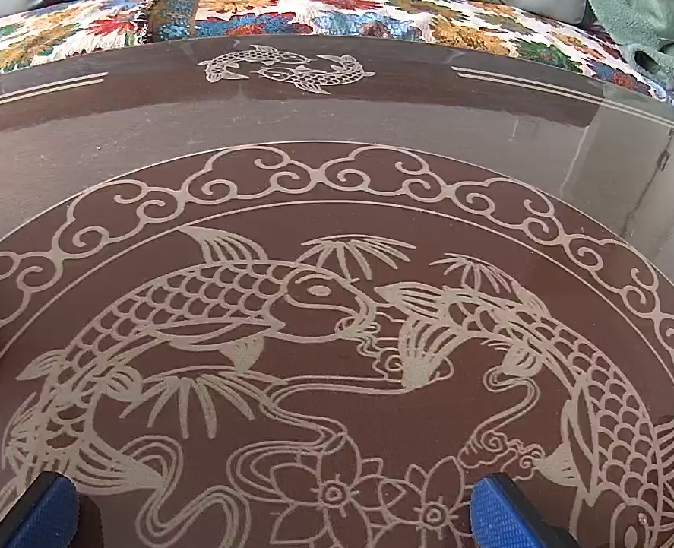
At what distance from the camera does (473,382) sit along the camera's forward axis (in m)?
0.137

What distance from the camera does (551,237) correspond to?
19.4cm

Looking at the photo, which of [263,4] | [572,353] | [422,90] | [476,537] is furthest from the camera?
[263,4]

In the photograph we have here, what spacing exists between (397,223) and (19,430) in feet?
0.502

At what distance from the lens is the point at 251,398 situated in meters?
0.125

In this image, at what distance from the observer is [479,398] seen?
133 millimetres

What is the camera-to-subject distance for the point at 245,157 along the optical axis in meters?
0.209

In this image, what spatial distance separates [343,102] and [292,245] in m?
0.130

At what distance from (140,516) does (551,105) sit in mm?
357

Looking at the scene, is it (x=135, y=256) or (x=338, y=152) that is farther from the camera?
(x=338, y=152)

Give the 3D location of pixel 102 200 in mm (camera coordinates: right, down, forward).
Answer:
(-98, -34, 181)

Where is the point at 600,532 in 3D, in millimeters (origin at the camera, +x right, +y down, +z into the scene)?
(80, 70, 105)

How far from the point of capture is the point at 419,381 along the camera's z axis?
0.135 meters

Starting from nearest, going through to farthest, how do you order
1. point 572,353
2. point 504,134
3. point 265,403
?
1. point 265,403
2. point 572,353
3. point 504,134

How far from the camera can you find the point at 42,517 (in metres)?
0.077

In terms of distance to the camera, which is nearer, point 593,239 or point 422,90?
point 593,239

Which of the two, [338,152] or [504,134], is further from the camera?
[504,134]

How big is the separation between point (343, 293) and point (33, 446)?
0.108 m

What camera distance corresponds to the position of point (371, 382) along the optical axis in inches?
5.23

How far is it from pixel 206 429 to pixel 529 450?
93 millimetres

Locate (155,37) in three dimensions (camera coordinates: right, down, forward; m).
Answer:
(-0.237, -0.341, 0.562)

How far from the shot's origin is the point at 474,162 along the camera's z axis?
0.753 feet

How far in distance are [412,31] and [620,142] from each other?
0.436 metres
